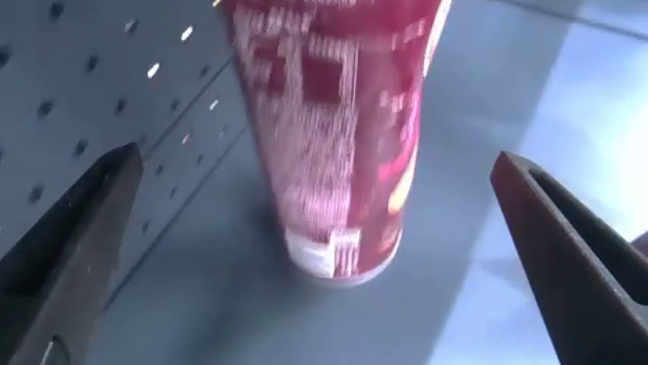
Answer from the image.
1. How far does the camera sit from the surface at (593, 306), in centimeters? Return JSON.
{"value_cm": 8.9}
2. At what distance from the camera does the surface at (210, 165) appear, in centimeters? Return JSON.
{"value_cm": 27.4}
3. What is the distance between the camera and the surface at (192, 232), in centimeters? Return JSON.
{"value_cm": 25.4}
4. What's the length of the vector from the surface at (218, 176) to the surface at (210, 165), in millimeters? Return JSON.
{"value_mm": 9}
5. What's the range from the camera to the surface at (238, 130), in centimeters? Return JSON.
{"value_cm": 28.7}
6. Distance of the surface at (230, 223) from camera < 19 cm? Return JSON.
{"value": false}
